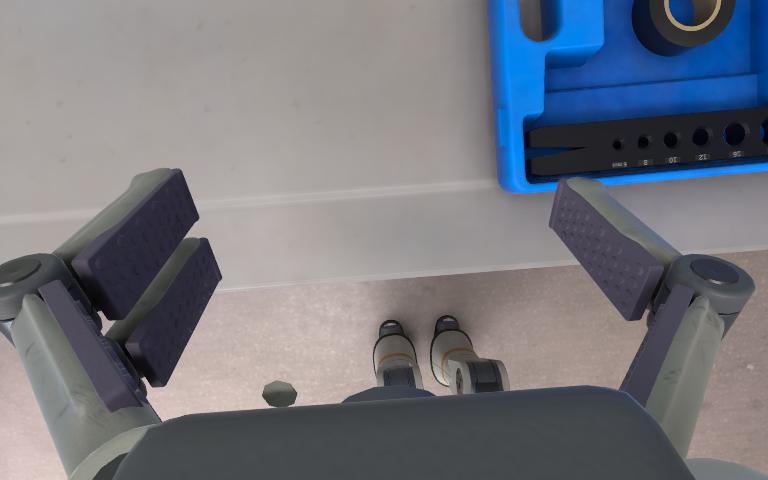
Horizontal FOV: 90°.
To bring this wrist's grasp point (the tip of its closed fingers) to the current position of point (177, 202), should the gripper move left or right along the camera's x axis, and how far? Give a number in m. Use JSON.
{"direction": "left", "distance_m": 0.060}

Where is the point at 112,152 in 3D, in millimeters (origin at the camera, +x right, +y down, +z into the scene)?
(-209, -67, 295)

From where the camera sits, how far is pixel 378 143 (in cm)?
29.9

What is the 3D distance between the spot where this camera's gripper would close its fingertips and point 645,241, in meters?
0.077

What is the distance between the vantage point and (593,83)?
0.293 meters

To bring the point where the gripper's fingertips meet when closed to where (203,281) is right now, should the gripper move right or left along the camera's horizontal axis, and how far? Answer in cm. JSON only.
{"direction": "left", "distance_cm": 5.9}

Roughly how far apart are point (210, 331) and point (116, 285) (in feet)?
3.876

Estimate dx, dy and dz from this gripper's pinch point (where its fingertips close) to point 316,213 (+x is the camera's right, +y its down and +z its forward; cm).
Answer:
(-5.2, -1.2, 17.3)

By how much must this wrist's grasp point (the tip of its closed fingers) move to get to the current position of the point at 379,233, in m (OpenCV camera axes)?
(-0.002, 0.003, 0.176)

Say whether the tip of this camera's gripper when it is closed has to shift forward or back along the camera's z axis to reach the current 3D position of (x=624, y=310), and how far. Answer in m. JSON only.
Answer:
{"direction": "back", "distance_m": 0.034}

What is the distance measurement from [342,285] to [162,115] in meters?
0.881

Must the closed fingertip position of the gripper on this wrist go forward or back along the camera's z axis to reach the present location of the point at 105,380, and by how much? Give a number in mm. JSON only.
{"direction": "back", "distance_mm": 77}

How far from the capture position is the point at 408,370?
757 mm

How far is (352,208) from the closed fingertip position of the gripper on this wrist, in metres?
0.176

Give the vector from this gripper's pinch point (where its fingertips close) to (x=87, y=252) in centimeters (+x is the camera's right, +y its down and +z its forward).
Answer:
(-6.2, 1.1, -5.0)

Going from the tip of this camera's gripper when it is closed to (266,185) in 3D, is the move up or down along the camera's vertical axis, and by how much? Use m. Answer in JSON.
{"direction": "up", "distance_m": 0.034}

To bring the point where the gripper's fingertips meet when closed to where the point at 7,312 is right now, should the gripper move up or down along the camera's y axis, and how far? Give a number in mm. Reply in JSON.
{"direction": "down", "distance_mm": 22}

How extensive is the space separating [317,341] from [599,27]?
1.062m

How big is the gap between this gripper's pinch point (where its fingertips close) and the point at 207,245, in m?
0.060

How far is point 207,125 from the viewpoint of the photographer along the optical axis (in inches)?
11.60
